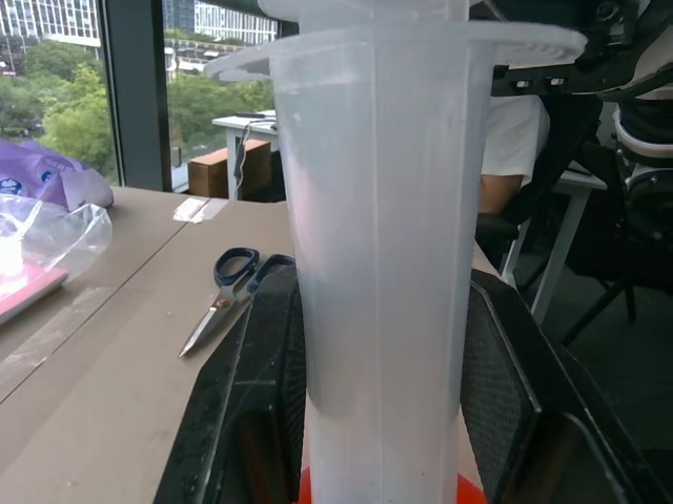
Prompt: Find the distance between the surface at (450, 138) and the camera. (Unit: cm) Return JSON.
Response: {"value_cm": 6.5}

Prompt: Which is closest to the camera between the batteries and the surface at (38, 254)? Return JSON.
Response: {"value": null}

